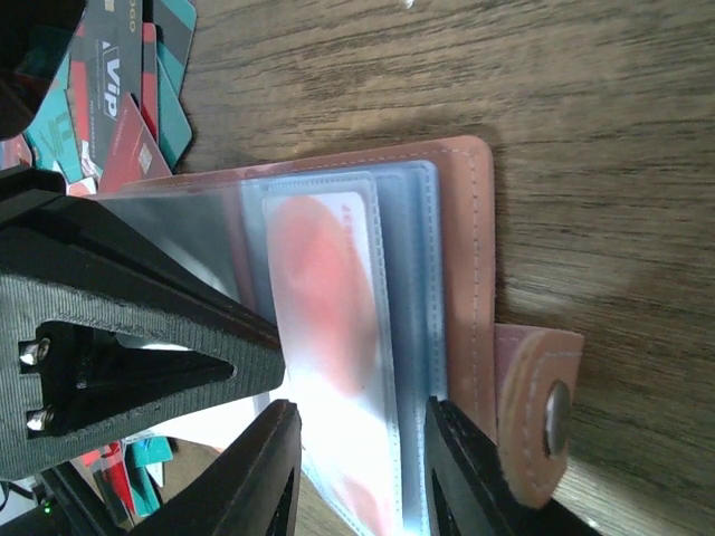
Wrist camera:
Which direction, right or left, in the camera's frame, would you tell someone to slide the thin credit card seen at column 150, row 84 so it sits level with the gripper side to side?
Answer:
right
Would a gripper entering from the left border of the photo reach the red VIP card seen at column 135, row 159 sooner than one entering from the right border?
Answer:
yes
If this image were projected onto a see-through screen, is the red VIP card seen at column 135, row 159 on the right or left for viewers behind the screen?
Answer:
right
